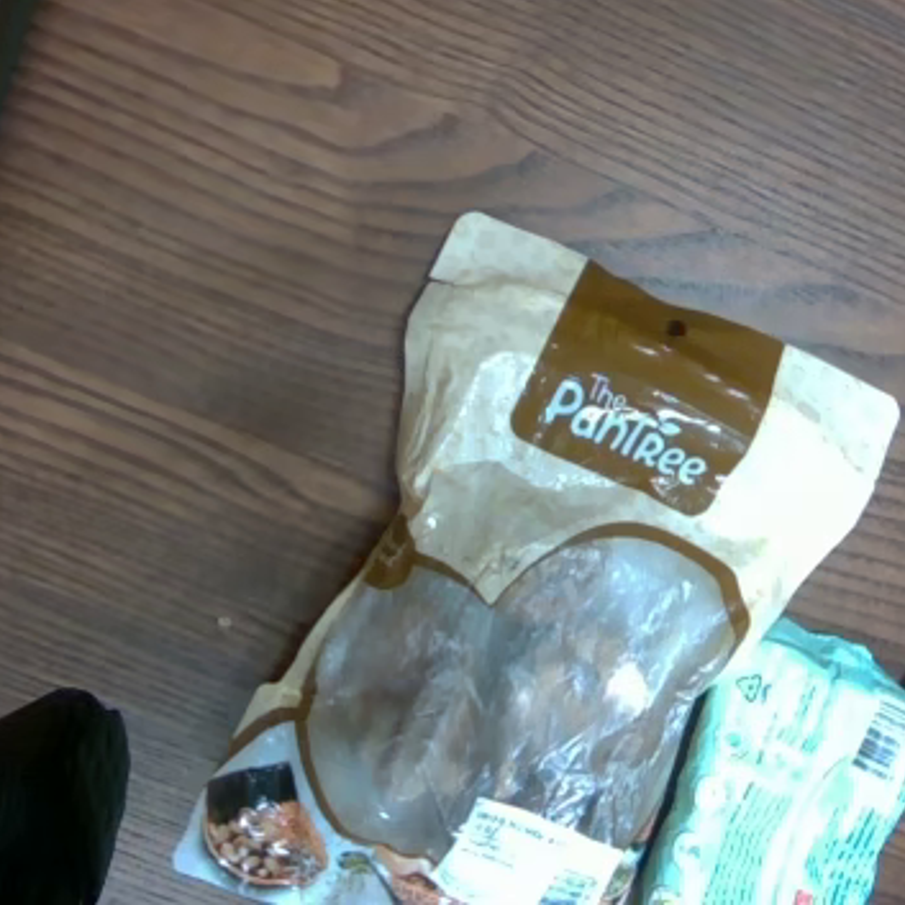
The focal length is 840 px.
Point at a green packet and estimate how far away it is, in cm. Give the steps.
Location: (813, 739)
Endpoints: (691, 750), (890, 830)
Apparent size = sqrt((890 - 691)^2 + (830 - 750)^2) = 214 px
Actual size ≈ 7.1 cm
Depth = focal length * actual size / apparent size = 840 * 7.1 / 214 = 27.9 cm
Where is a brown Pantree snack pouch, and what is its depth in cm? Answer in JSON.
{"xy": [637, 452], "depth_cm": 25.1}
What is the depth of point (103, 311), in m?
0.265
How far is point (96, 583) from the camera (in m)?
0.270
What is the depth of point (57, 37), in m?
0.259
